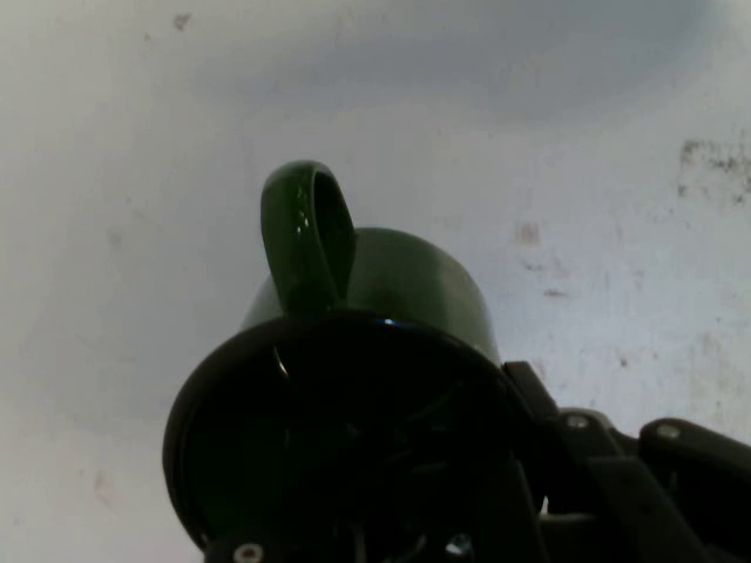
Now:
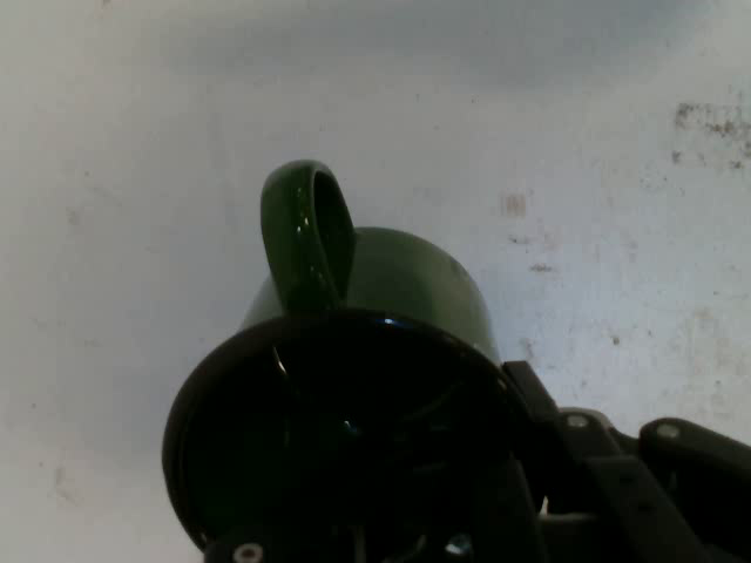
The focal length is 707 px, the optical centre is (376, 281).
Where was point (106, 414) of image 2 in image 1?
[144, 424]
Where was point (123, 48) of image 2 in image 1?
[165, 82]
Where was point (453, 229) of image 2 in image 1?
[471, 255]
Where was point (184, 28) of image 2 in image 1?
[222, 64]
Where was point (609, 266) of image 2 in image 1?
[617, 293]
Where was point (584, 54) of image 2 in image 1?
[596, 93]
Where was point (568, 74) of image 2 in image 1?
[580, 112]
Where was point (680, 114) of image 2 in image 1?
[685, 150]
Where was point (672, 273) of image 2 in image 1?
[677, 300]
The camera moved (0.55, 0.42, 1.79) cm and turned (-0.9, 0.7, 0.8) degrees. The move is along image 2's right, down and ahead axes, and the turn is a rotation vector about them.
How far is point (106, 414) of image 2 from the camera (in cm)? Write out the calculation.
Match in image 1: (144, 424)
Lens distortion: small
With the camera's turn undone = (144, 424) rotated by (0.9, -0.7, -0.8) degrees = (137, 416)
Shift in x = 137 - 106 = 31 px
Pixels from centre = 137 - 376 = -239 px
Depth = (focal length * move right - pixels from centre * move ahead) / shift = (707 * 0.55 - (-239) * 1.79) / 31 = (388.85 - (-427.81)) / 31 = 816.66 / 31 = 26.3 cm
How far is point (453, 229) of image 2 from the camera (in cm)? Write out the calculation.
Match in image 1: (471, 255)
Lens distortion: small
With the camera's turn undone = (471, 255) rotated by (0.9, -0.7, -0.8) degrees = (462, 243)
Shift in y = 243 - 229 = 14 px
Pixels from centre = 243 - 281 = -38 px
Depth = (focal length * move down - pixels from centre * move ahead) / shift = (707 * 0.42 - (-38) * 1.79) / 14 = (296.94 - (-68.02)) / 14 = 364.96 / 14 = 26.1 cm
